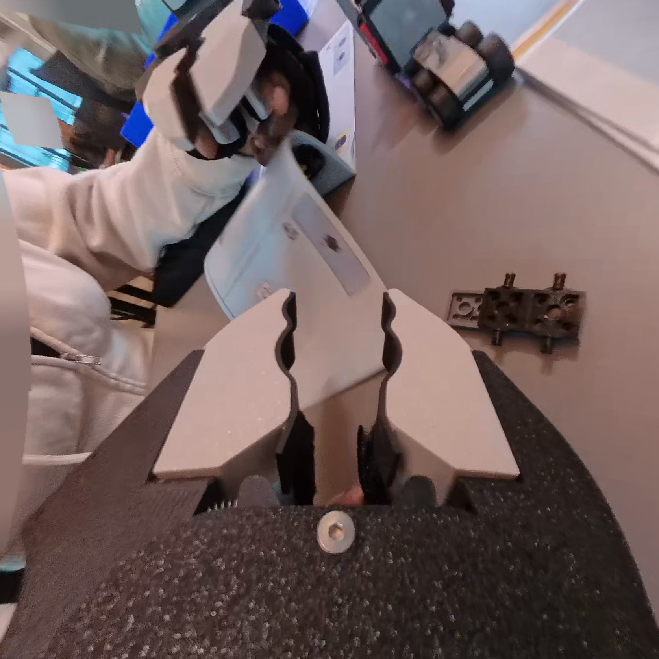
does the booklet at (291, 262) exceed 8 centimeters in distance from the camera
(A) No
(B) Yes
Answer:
B
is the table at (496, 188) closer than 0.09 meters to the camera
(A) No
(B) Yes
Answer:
A
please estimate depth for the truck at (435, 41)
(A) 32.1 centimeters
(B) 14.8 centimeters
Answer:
B
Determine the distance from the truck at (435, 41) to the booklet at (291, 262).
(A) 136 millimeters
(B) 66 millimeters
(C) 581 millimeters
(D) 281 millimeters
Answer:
A
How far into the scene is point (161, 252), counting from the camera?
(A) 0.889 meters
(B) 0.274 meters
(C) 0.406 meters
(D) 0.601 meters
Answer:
C
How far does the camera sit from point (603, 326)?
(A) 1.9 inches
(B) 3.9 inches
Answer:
B
